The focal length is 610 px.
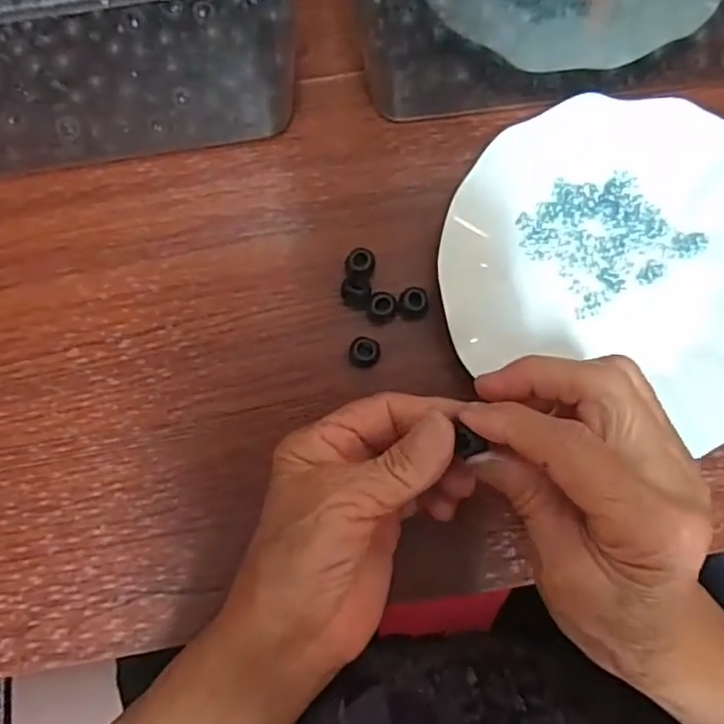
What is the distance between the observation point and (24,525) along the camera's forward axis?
307 mm

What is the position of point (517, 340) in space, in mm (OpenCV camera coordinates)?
(80, -11, 312)

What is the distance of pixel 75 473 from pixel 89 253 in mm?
120

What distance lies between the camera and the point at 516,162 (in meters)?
0.32

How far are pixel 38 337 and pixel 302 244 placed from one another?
0.503 feet

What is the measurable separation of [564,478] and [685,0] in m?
0.28

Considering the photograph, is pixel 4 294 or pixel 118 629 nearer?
pixel 118 629

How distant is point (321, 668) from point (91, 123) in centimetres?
27.6

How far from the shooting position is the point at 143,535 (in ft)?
1.02

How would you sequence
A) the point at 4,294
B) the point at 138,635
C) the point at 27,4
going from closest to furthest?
the point at 27,4, the point at 138,635, the point at 4,294

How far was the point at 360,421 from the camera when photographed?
0.848 feet

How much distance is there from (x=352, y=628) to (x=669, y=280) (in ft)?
0.77

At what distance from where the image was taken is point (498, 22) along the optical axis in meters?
0.32

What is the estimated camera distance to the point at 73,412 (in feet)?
1.04

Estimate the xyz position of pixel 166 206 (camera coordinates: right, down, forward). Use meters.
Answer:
(-0.108, -0.086, 0.335)

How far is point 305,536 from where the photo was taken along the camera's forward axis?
0.739 feet

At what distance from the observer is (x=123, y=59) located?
12.33 inches

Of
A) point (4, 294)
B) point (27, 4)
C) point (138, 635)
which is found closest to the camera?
point (27, 4)

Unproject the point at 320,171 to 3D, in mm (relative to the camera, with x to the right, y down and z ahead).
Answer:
(-23, -108, 341)

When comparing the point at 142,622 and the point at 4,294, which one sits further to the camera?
the point at 4,294

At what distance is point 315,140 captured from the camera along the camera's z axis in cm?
34.2

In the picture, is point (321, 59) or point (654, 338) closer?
point (654, 338)

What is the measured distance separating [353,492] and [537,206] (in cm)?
18.6
